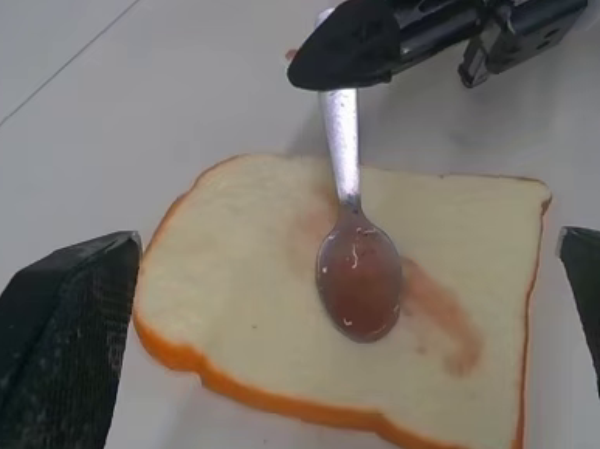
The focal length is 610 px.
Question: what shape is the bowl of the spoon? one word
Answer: Oval

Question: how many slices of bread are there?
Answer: just one

Question: Give me the range from the camera to the spot at pixel x=17, y=336. [inches] Roughly is fine. Digits only.
Answer: 3

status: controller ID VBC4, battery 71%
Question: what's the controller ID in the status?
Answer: it's VBC4

Question: How far from the camera would you say the pale bread slice at x=425, y=316 is? [inches] Roughly is fine. Digits only.
Answer: 8

Question: How far is the spot at pixel x=17, y=336 away from the silver spoon at x=351, y=243? [inches] Roughly is fine. Digits only.
Answer: 6

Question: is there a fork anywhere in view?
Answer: No, I don't see a fork.

